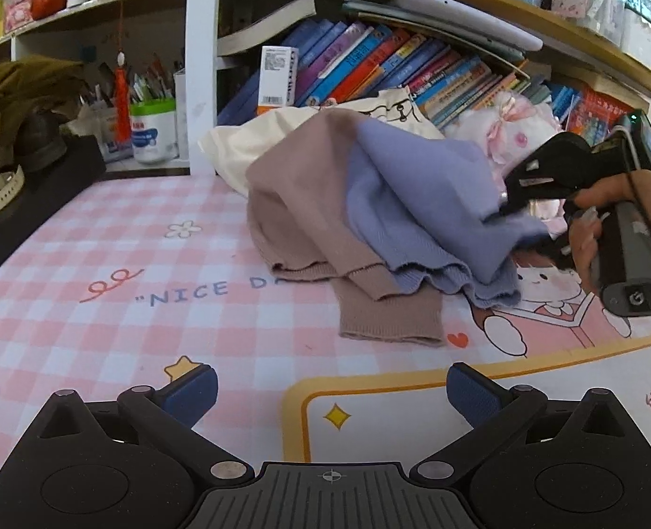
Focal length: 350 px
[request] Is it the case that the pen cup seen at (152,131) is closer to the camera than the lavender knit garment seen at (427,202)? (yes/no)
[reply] no
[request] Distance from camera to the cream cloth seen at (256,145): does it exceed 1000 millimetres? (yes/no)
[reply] no
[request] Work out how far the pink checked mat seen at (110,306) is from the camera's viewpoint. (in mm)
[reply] It's 238 millimetres away.
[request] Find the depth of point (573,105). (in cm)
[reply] The depth is 48.9 centimetres.
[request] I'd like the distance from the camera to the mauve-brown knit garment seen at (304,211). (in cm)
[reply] About 28.9 centimetres from the camera.
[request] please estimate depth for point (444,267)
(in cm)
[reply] Roughly 27.0 centimetres from the viewpoint.
